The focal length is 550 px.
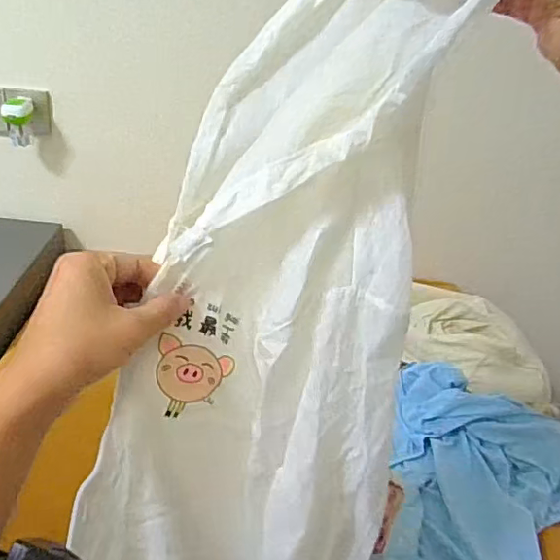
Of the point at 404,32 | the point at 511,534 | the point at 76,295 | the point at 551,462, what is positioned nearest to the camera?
the point at 76,295

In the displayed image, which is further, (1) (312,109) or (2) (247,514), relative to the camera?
(2) (247,514)

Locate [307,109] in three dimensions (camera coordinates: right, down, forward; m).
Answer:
(0.014, -0.098, 0.327)

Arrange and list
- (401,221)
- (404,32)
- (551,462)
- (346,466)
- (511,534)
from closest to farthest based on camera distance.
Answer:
(404,32) < (401,221) < (346,466) < (511,534) < (551,462)

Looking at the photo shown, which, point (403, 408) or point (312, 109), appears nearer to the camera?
point (312, 109)

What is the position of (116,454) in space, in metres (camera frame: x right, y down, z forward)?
(-0.125, 0.133, 0.404)

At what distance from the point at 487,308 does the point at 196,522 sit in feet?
2.328

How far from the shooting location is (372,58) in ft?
1.066

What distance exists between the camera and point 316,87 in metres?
0.333

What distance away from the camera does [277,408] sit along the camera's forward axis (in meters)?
0.370

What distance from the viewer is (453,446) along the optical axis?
2.583 ft

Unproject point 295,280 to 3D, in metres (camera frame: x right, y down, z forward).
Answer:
(0.008, 0.001, 0.351)

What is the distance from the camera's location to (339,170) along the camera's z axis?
35.5 cm

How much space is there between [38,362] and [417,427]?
0.646 metres

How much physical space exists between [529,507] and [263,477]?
1.517 ft

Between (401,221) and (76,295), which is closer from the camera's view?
(76,295)

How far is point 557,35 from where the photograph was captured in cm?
29.2

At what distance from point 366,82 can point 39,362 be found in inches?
9.20

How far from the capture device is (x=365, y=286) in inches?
14.40

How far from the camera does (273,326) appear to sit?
0.351m

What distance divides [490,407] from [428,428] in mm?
92

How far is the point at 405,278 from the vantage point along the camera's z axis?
361 millimetres

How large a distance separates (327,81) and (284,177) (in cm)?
6.2
